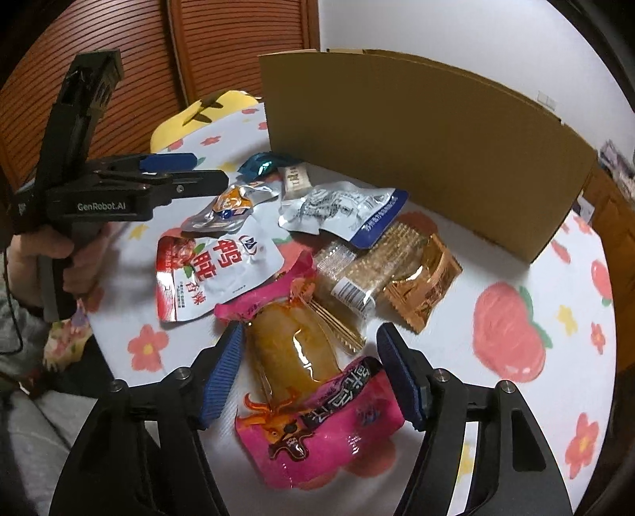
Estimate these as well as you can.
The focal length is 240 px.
point 316,395 depth from viewpoint (cm): 9.0
viewer distance to point 110,190 (cm): 9.3
farther object (point 147,129 | point 212,402): point 147,129
closest between point 200,423 and point 384,174: point 200,423
point 450,210 observed depth (cm): 18.2
